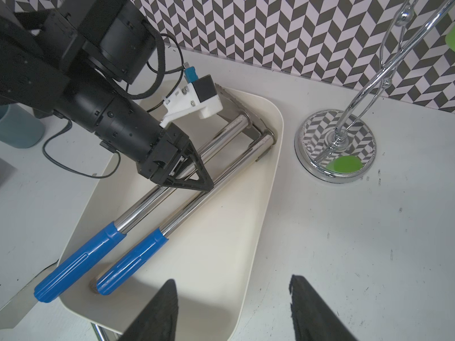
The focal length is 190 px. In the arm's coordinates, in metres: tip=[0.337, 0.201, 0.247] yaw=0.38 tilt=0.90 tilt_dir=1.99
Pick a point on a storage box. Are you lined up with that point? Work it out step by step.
Storage box: pixel (230, 251)
Going straight down, the gripper lands at: (226, 275)
Offset right in the picture: about 0.008 m
Offset up in the picture: about 0.033 m
Picture right, in the arm's axes = (cos(yaw), sin(yaw)) = (cos(0.38), sin(0.38)) = (0.929, 0.371)
Picture up, in the arm's axes = (-sin(yaw), cos(yaw)) = (-0.371, 0.929)
Move = offset right * picture right + offset up * picture up = 0.008 * (0.929, 0.371) + 0.033 * (-0.371, 0.929) = (-0.005, 0.034) m
Goal = tip + move = (0.337, 0.201) + (-0.005, 0.034) = (0.332, 0.235) m
Distance to move = sqrt((-0.005)^2 + 0.034^2) = 0.034 m
Lined up (within 0.02 m)? 0.034 >= 0.02, so no
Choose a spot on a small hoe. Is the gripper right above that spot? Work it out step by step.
Small hoe: pixel (138, 208)
Going straight down, the gripper lands at: (226, 275)
Offset right in the picture: about -0.128 m
Offset up in the picture: about 0.083 m
Picture right, in the arm's axes = (cos(yaw), sin(yaw)) = (cos(0.38), sin(0.38)) = (0.929, 0.371)
Picture up, in the arm's axes = (-sin(yaw), cos(yaw)) = (-0.371, 0.929)
Move = offset right * picture right + offset up * picture up = -0.128 * (0.929, 0.371) + 0.083 * (-0.371, 0.929) = (-0.150, 0.030) m
Goal = tip + move = (0.337, 0.201) + (-0.150, 0.030) = (0.187, 0.231) m
Distance to move = sqrt((-0.150)^2 + 0.030^2) = 0.153 m
Lined up (within 0.02 m)? 0.153 >= 0.02, so no
